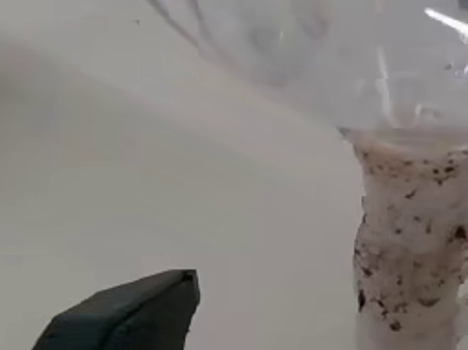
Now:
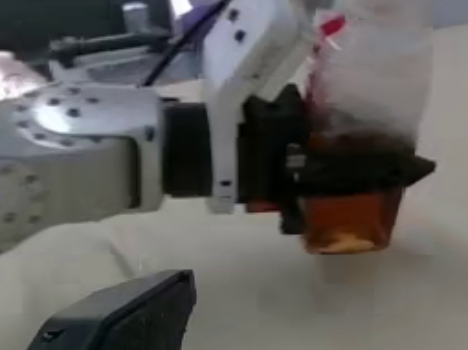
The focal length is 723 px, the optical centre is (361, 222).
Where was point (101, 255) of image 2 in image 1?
out of view
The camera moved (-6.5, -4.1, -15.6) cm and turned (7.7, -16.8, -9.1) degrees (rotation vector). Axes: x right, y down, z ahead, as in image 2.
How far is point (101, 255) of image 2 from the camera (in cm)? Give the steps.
Match in image 1: out of view, so can't triangulate
Depth by eye ≈ 42.9 cm
